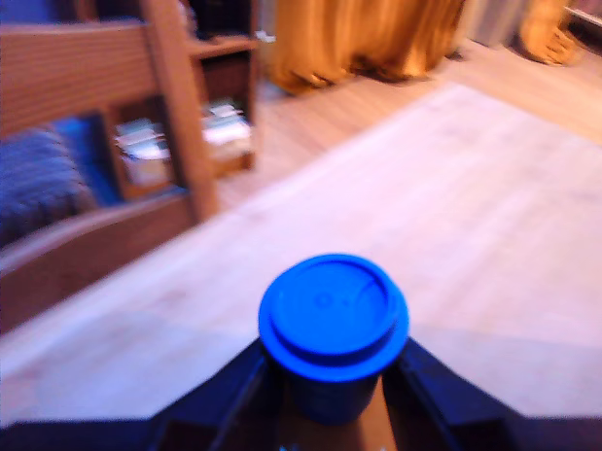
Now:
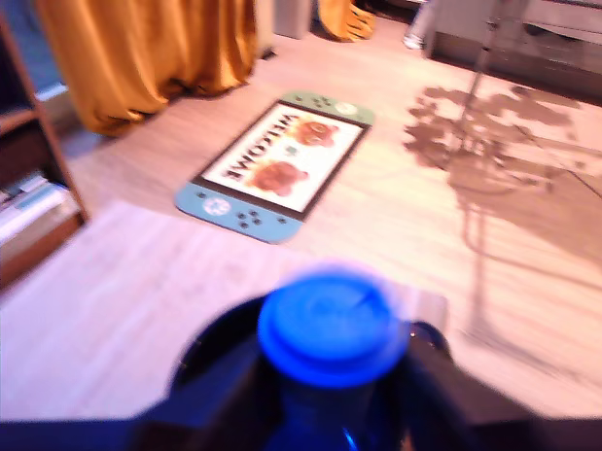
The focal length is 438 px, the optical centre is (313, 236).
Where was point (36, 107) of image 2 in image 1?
[252, 40]
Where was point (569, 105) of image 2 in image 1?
out of view
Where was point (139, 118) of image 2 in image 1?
[318, 82]
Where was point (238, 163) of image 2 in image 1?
hidden
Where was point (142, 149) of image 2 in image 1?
[313, 112]
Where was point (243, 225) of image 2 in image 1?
hidden
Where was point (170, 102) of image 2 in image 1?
[350, 77]
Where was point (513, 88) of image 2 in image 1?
out of view
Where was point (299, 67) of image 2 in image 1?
[483, 75]
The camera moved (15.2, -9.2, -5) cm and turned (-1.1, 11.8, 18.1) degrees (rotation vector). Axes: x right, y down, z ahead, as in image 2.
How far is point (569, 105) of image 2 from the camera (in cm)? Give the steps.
Same point in image 1: out of view, so can't triangulate
Depth ≈ 199.7 cm
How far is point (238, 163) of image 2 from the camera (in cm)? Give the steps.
Same point in image 1: hidden, so can't triangulate
Depth ≈ 155.0 cm
